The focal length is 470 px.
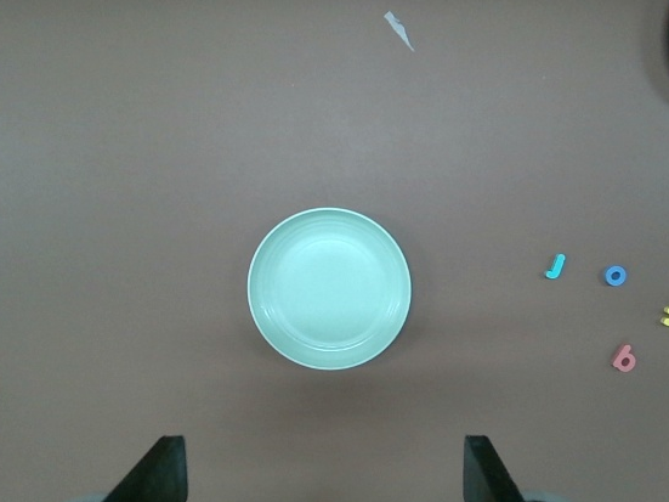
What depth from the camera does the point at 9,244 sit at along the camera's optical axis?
2.000 ft

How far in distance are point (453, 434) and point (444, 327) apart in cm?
14.2

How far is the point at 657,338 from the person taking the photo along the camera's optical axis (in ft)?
1.867

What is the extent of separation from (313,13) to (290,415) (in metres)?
0.494

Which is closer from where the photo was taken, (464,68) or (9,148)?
(464,68)

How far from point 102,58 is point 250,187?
234 mm

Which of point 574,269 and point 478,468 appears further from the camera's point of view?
point 574,269

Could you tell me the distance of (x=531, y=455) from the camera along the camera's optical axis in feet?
1.934

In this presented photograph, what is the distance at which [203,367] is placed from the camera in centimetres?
60.7

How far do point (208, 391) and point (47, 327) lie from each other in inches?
8.74

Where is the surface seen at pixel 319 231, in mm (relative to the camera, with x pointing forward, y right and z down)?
(582, -17, -23)

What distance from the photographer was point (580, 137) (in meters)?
0.557

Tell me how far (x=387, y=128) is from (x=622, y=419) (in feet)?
1.565

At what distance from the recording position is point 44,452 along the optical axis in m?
0.630

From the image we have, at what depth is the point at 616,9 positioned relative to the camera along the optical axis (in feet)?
1.776

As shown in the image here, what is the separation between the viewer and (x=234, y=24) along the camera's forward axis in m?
0.571

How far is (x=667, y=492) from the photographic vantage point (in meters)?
0.582

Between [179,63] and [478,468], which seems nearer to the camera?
[478,468]

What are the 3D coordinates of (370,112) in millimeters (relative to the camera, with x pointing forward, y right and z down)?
(569, 44, -166)

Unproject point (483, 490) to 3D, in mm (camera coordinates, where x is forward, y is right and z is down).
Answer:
(121, 40, 64)

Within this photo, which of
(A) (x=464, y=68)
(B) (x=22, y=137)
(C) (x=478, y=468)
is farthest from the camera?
(B) (x=22, y=137)

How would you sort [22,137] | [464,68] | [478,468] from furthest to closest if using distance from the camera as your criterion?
1. [22,137]
2. [464,68]
3. [478,468]

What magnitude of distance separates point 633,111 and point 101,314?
2.310 ft
